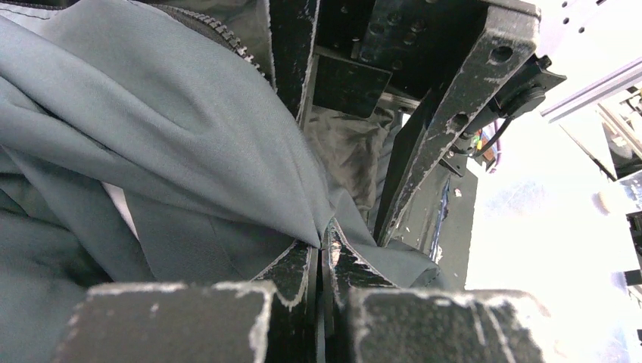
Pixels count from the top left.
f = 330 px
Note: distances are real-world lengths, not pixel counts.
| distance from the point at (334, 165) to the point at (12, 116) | 24.5 cm |
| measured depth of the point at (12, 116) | 10.2 cm |
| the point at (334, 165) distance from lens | 32.3 cm |
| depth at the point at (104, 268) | 15.8 cm |
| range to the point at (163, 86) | 10.2 cm |
